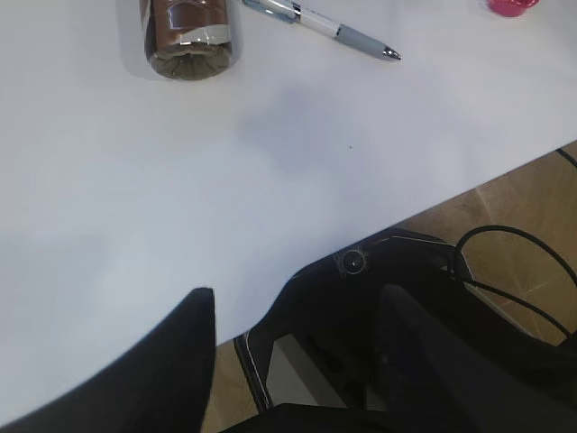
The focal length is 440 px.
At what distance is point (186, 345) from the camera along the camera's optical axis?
0.299ft

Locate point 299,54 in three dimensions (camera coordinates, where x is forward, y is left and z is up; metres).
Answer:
(0.350, -0.008, 0.116)

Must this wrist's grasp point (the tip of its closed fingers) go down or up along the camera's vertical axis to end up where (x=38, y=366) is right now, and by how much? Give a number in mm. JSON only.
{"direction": "down", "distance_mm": 79}

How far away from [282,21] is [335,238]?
0.575 ft

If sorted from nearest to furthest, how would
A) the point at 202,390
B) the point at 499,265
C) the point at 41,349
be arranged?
the point at 202,390
the point at 41,349
the point at 499,265

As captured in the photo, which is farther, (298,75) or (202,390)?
(298,75)

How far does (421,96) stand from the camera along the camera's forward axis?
36.5cm

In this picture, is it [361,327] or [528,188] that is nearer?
[361,327]

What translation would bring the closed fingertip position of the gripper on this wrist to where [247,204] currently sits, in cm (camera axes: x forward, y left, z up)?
(21.3, 3.4, 3.0)

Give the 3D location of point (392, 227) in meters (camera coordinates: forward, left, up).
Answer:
(0.356, -0.083, -0.021)

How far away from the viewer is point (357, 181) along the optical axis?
1.147 feet

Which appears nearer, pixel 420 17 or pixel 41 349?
pixel 41 349

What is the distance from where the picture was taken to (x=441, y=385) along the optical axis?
75 mm

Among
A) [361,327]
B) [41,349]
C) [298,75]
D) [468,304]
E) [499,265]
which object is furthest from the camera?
[499,265]

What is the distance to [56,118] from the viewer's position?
31.6 cm

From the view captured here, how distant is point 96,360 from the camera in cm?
30.7

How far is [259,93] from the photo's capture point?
0.342 m

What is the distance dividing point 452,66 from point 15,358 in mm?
392

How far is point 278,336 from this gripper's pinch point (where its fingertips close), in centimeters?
87.2

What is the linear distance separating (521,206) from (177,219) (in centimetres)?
117.1

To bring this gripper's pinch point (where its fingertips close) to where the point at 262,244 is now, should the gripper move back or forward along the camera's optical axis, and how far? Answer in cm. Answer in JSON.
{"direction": "forward", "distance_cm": 21.2}

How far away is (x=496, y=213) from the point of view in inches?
48.37

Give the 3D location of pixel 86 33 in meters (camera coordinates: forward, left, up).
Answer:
(0.324, 0.147, 0.121)

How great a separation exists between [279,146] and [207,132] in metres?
0.055

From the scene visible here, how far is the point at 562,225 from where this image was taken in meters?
1.260

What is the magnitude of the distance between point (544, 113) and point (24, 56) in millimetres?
411

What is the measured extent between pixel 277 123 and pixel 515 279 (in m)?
1.102
